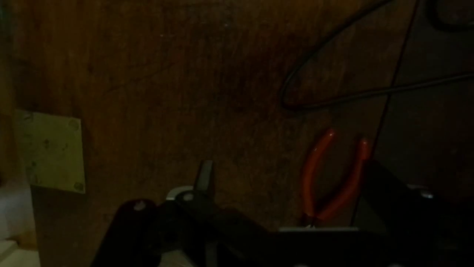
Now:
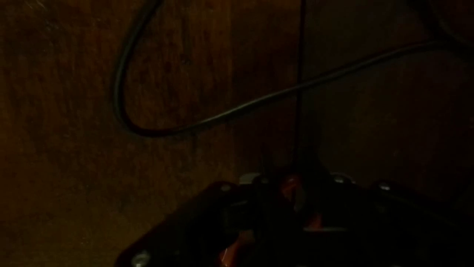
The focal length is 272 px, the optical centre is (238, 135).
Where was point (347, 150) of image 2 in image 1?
[416, 144]
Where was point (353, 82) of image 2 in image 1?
[432, 93]
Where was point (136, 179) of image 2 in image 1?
[252, 140]
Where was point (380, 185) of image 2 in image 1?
on the gripper
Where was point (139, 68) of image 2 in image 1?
[279, 59]
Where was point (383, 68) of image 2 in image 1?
[457, 86]
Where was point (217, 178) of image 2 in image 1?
[312, 149]
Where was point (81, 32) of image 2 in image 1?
[246, 29]
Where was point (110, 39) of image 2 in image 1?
[265, 37]
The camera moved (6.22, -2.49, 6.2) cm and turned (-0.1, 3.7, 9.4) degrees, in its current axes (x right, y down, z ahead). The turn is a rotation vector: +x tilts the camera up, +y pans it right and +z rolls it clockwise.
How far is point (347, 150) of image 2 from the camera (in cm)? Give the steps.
Match in image 1: (416, 144)
Lens distortion: small
With the camera's turn undone = (416, 144) rotated by (0.1, -3.7, -9.4) degrees = (391, 117)
Shift in x = 391 - 347 = 44 px
Pixels from centre = 391 - 238 = 153 px
Depth = (focal length · move right - pixels from centre · move ahead) / shift = (272 · 6.22 - 153 · 6.2) / 44 = (1691.84 - 948.6) / 44 = 743.24 / 44 = 16.9 cm
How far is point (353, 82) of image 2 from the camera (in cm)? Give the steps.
Match in image 1: (432, 93)
Lens distortion: small
With the camera's turn undone = (432, 93) rotated by (0.1, -3.7, -9.4) degrees = (398, 66)
Shift in x = 398 - 353 = 45 px
Pixels from centre = 398 - 238 = 160 px
Depth = (focal length · move right - pixels from centre · move ahead) / shift = (272 · 6.22 - 160 · 6.2) / 45 = (1691.84 - 992) / 45 = 699.84 / 45 = 15.6 cm
